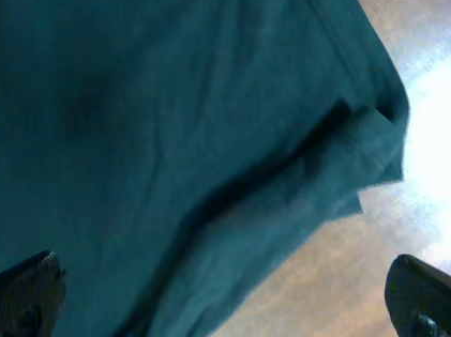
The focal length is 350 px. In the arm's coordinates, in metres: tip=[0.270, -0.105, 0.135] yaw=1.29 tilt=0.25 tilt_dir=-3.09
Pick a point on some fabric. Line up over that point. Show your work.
Fabric: pixel (148, 110)
Spot straight below the gripper: (244, 155)
Error right in the picture ≈ -0.065 m
Error up in the picture ≈ 0.029 m
Picture right, in the arm's axes = (cos(yaw), sin(yaw)) = (cos(1.29), sin(1.29)) = (0.277, 0.961)
Picture up, in the arm's axes = (-sin(yaw), cos(yaw)) = (-0.961, 0.277)
Move = error right * picture right + error up * picture up = -0.065 * (0.277, 0.961) + 0.029 * (-0.961, 0.277) = (-0.046, -0.054) m
Goal = tip + move = (0.270, -0.105) + (-0.046, -0.054) = (0.224, -0.159) m
Length of the move = sqrt((-0.046)^2 + (-0.054)^2) = 0.071 m
Lined up before moving (within 0.02 m)? 0.071 >= 0.02, so no
